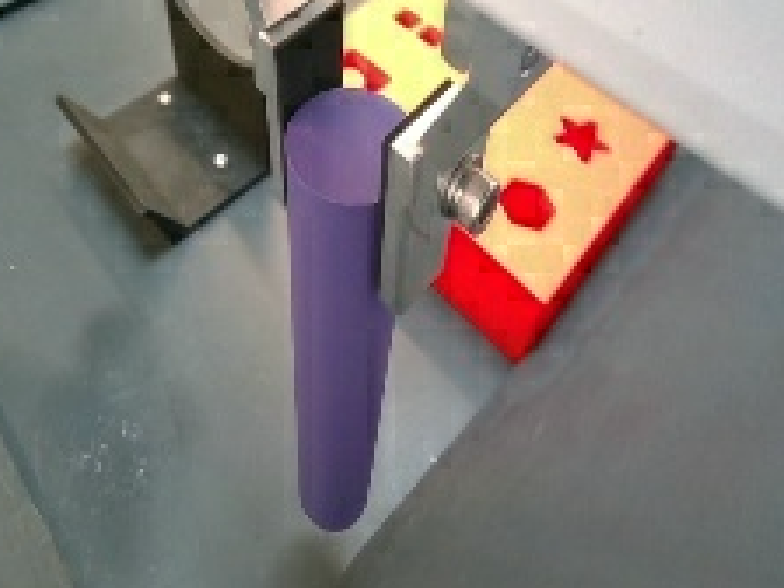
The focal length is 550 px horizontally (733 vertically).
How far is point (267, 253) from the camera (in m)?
0.381
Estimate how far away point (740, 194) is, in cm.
33.7
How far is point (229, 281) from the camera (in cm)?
36.8
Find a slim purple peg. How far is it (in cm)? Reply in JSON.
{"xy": [334, 145], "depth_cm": 12.9}
